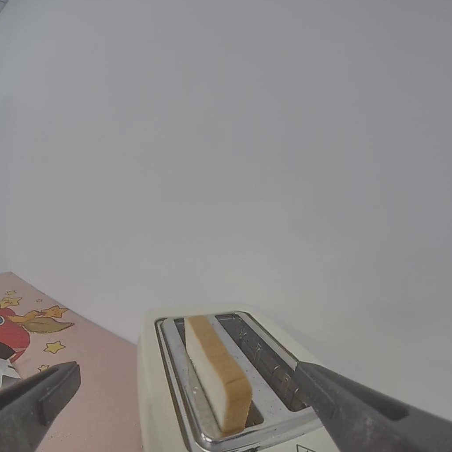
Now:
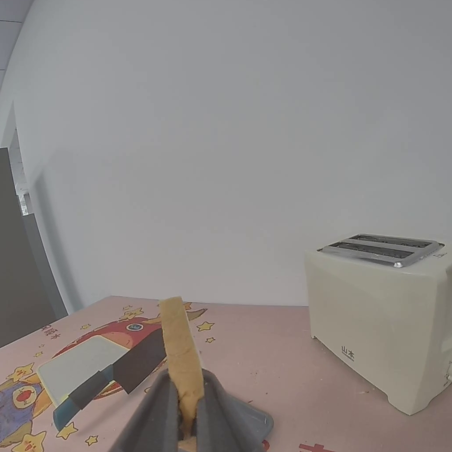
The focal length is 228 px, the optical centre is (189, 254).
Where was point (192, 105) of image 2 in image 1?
[116, 80]
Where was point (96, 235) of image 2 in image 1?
[8, 202]
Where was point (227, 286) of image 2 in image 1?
[100, 307]
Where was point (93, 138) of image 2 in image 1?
[30, 96]
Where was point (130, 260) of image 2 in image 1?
[27, 241]
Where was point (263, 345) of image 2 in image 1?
[86, 401]
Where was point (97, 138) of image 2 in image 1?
[33, 97]
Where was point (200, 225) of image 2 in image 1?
[86, 227]
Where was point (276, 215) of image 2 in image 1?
[158, 243]
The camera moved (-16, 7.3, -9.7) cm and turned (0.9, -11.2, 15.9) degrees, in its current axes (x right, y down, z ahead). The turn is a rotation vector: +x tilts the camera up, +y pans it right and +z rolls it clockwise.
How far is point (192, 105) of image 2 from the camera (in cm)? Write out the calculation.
In image 1: (116, 80)
Lens distortion: too large to triangulate
Estimated depth ≈ 49.4 cm
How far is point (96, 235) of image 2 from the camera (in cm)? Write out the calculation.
In image 1: (8, 202)
Lens distortion: too large to triangulate
Estimated depth ≈ 92.8 cm
